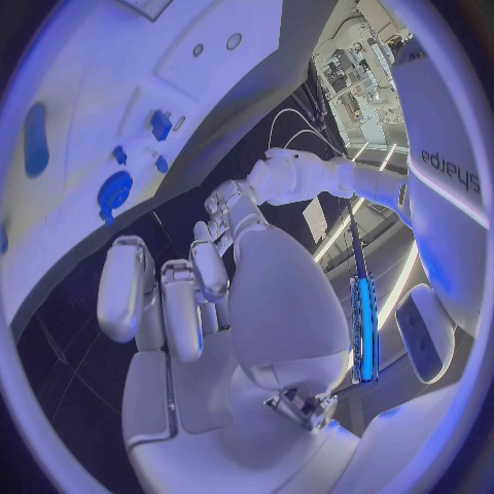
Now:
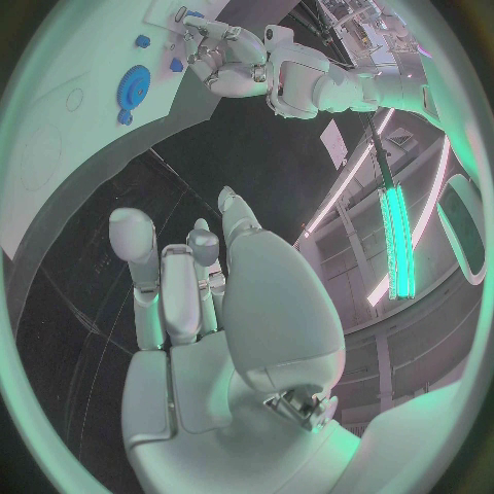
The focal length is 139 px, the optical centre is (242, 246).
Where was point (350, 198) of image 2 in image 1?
[329, 261]
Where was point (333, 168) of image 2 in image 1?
[313, 242]
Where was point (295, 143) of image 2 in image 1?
[278, 217]
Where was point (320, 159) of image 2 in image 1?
[301, 233]
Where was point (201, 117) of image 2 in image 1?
[191, 186]
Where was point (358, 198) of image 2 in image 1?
[337, 261]
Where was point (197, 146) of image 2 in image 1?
[184, 205]
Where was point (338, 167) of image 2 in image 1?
[317, 241]
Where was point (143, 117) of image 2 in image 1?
[126, 206]
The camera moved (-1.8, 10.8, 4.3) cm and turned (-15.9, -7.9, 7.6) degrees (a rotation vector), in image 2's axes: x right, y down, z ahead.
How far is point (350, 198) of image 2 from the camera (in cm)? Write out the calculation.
Same point in image 1: (329, 261)
Lens distortion: too large to triangulate
Depth by eye ≈ 242.8 cm
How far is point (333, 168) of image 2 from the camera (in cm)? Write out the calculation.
Same point in image 1: (313, 242)
Lens distortion: too large to triangulate
Depth by eye ≈ 99.8 cm
